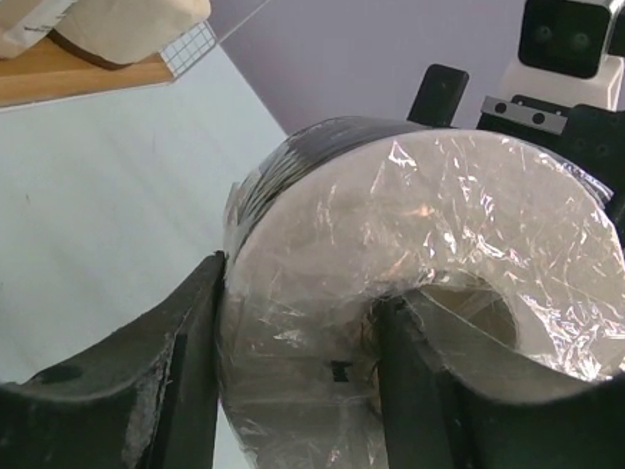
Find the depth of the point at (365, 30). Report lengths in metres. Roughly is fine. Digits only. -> 0.75
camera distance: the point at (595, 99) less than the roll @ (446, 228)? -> no
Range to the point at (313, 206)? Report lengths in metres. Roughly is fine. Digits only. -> 0.11
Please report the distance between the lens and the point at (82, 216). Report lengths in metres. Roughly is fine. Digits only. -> 0.43
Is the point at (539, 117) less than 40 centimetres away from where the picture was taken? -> yes
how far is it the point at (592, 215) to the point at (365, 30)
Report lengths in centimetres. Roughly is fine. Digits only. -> 69
